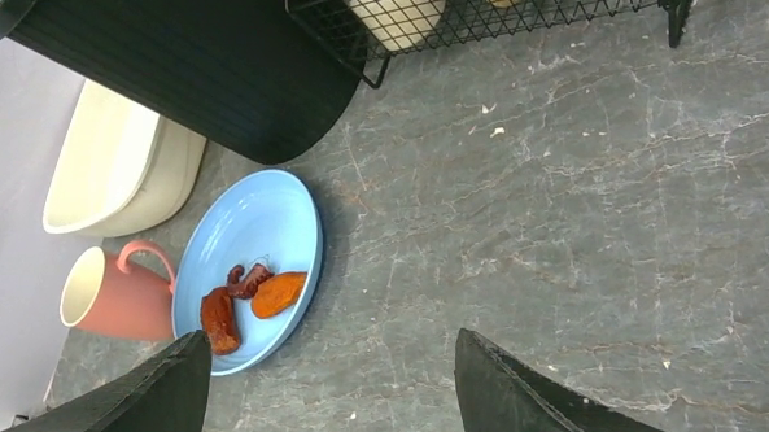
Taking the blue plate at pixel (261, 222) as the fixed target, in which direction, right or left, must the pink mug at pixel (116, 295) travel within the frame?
right
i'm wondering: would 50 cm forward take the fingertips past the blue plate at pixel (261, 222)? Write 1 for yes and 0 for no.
1
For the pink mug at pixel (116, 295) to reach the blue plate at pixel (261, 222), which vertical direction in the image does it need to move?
up
